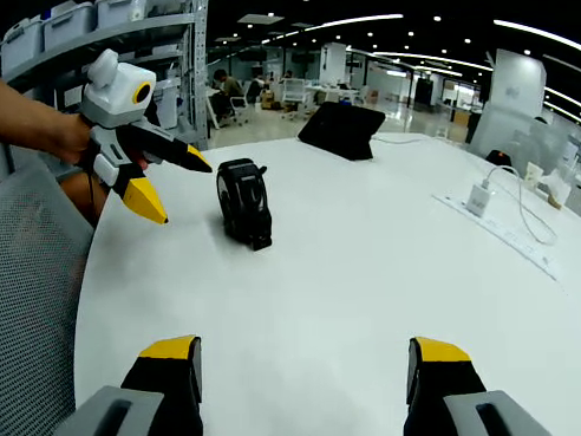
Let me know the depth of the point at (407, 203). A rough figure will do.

0.39 metres

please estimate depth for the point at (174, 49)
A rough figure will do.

1.66 metres

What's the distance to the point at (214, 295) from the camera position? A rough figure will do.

0.22 metres

